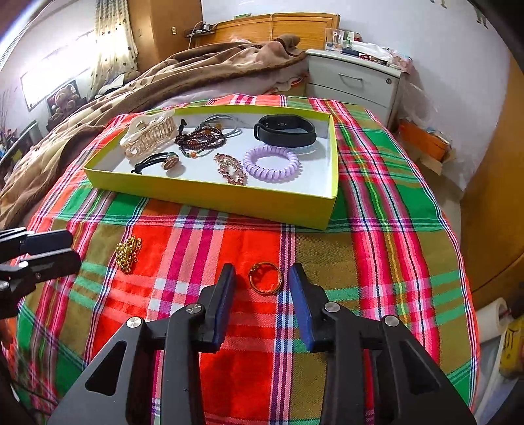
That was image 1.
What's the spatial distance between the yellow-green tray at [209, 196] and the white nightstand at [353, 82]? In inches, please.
31.5 inches
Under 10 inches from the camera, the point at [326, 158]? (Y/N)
Y
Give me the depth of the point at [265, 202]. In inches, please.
5.3 inches
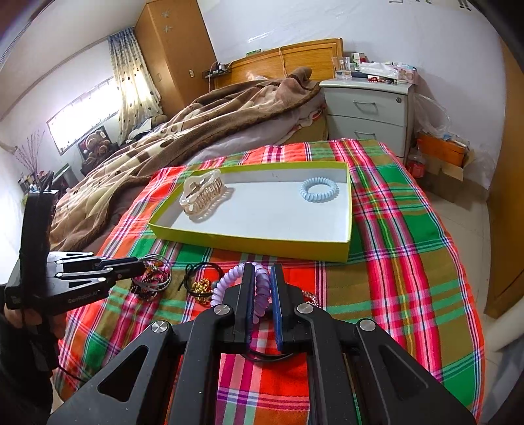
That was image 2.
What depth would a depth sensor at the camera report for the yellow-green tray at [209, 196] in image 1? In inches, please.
5.6 inches
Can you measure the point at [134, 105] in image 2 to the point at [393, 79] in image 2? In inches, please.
104.7 inches
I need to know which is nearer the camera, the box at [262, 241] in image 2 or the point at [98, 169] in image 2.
the box at [262, 241] in image 2
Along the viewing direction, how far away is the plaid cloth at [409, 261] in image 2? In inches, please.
6.5 inches
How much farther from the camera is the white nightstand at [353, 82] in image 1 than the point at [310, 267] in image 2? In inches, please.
15.6 inches
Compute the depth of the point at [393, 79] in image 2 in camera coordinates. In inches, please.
22.4 inches
